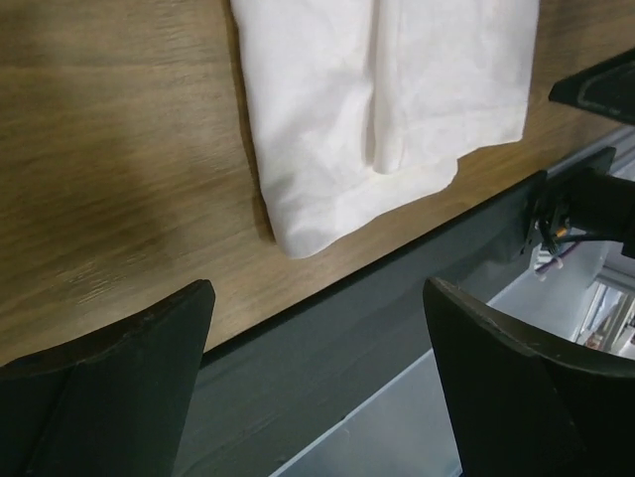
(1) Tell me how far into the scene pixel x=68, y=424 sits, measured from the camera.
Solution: It's about 64 mm away.
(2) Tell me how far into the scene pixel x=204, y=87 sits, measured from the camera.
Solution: It's about 139 mm away.
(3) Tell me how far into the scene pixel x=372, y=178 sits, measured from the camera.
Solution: It's about 205 mm away.
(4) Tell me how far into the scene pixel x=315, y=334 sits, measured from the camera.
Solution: It's about 233 mm away.
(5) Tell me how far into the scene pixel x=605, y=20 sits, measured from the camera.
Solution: It's about 329 mm away.
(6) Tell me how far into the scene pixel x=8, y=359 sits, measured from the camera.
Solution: It's about 132 mm away.
